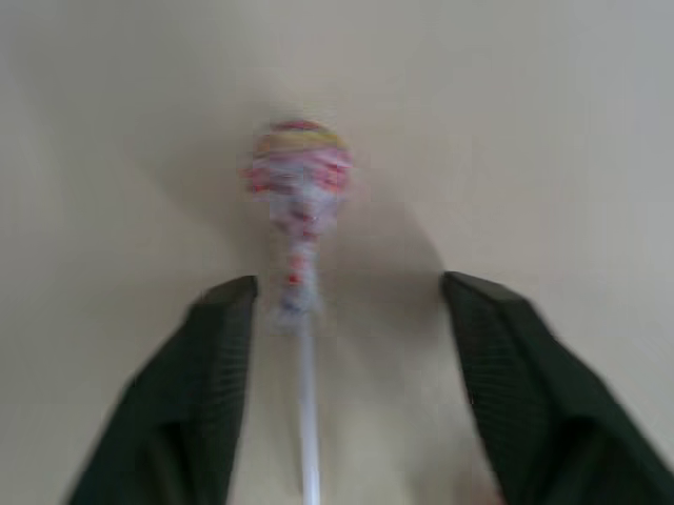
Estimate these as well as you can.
Of the swirl lollipop near <297, 184> and the spot at <592, 376>, the more distant from the viewpoint is the swirl lollipop near <297, 184>.
Measured from the camera, the closer of the spot at <232, 262> and the spot at <220, 305> is the spot at <220, 305>.
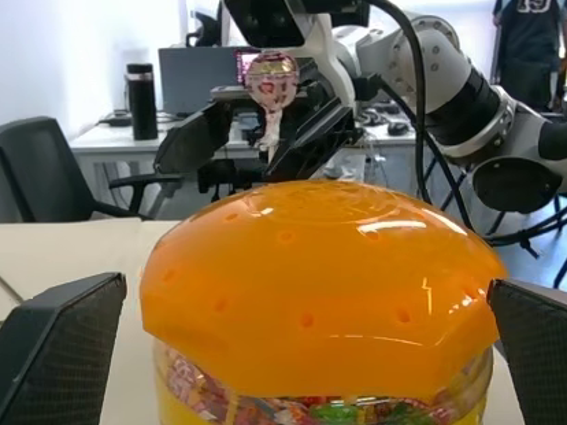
Of the spot at <243, 15> and the spot at <336, 396>, the more distant from the viewpoint is the spot at <243, 15>.
Measured from the camera, the closer of the spot at <510, 287> and the spot at <67, 418> is the spot at <67, 418>.
